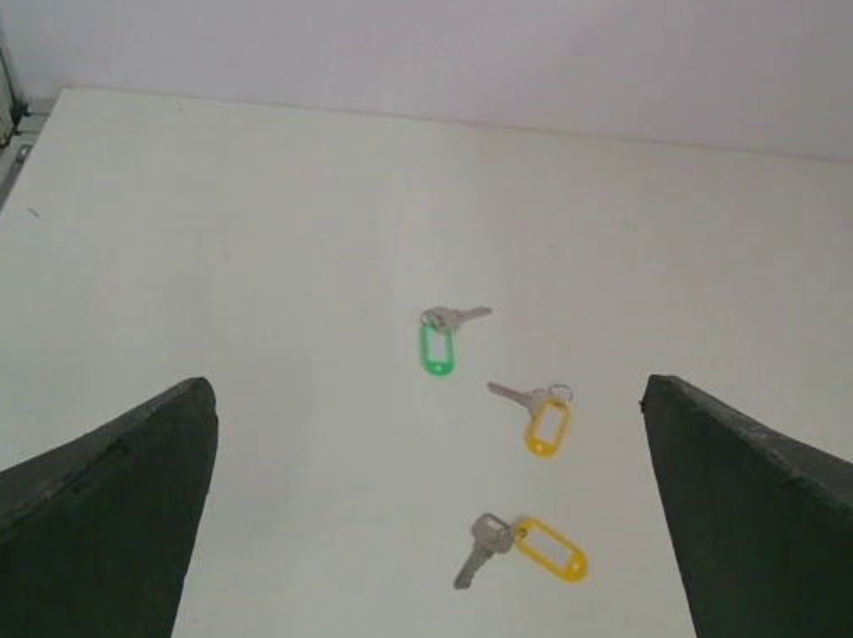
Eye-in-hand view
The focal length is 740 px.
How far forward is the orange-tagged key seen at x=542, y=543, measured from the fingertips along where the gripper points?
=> 9.2 centimeters
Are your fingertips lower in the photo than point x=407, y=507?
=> No
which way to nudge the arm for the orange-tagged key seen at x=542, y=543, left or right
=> Right
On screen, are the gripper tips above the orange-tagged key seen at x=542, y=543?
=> Yes
